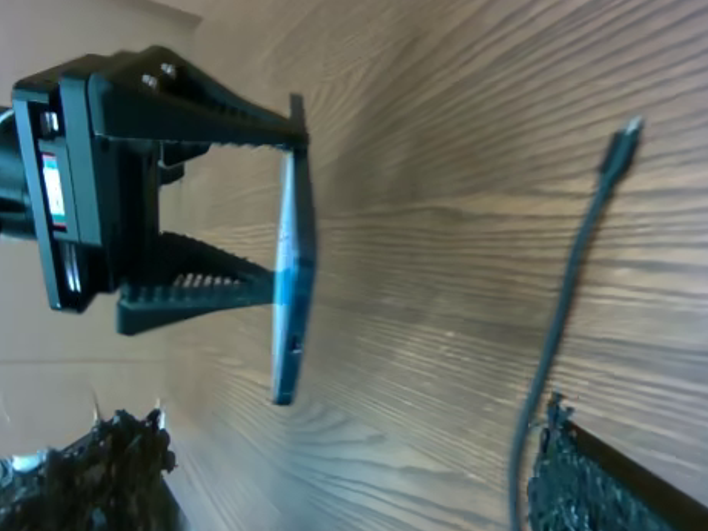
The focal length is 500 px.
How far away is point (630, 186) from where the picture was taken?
216 mm

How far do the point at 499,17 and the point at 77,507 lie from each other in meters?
0.305

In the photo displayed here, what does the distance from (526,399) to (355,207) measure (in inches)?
8.07

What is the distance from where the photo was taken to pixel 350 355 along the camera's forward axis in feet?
1.285

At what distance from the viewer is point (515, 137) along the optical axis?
0.889 ft

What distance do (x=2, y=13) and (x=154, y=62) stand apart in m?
0.798

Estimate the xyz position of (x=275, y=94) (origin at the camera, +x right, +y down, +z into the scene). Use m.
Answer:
(-0.087, -0.191, 0.552)

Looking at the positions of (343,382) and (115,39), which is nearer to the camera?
(343,382)

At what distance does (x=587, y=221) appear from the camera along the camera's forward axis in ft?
0.756

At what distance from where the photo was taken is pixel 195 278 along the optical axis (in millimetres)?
251

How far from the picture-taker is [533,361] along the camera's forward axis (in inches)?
9.91

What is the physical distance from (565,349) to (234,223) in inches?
19.19

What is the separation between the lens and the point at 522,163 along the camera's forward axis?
265 mm

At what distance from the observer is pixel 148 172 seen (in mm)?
237

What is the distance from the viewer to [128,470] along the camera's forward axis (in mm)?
83

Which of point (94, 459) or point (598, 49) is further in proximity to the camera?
point (598, 49)

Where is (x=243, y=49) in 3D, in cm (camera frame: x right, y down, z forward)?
(-14.7, -28.8, 65.8)

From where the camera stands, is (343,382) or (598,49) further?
(343,382)

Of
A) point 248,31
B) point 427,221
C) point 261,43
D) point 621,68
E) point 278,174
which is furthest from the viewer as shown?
point 248,31

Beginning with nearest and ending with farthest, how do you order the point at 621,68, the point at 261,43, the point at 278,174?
the point at 621,68 < the point at 278,174 < the point at 261,43

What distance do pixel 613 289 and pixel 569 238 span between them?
0.107ft

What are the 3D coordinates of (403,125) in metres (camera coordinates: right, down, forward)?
(0.035, -0.100, 0.355)

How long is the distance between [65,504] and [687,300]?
21.4 cm
